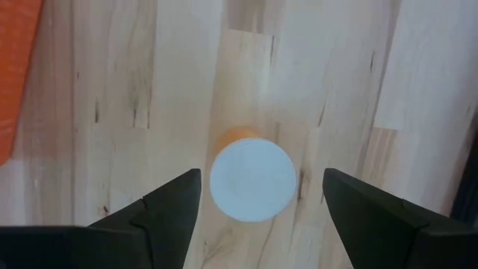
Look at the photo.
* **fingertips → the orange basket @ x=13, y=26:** 160 millimeters
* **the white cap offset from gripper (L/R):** left: 4 millimeters
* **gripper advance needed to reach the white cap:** 13 millimeters
